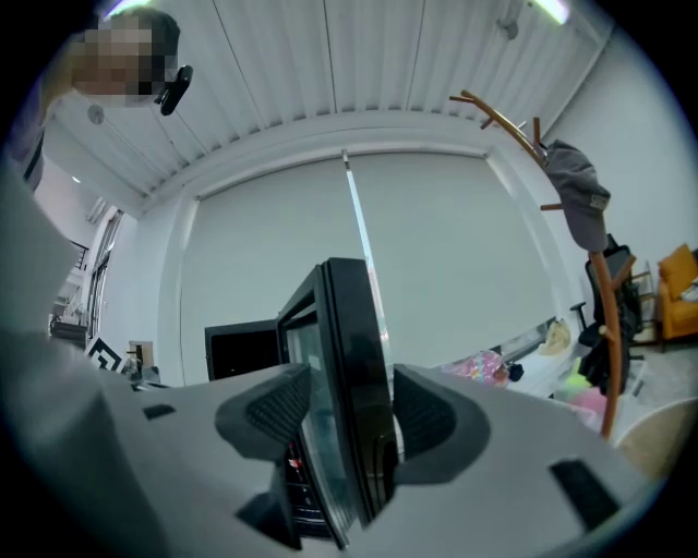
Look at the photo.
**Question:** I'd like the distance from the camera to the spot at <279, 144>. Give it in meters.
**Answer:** 1.232 m

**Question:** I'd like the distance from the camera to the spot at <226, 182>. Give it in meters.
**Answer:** 1.351 m

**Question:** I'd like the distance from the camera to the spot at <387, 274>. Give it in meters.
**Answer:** 1.085 m

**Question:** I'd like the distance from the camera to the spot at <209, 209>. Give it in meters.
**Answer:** 1.346 m

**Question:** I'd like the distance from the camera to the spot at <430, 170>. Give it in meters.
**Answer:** 1.316 m

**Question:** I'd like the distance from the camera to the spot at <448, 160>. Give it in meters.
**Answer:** 1.356 m

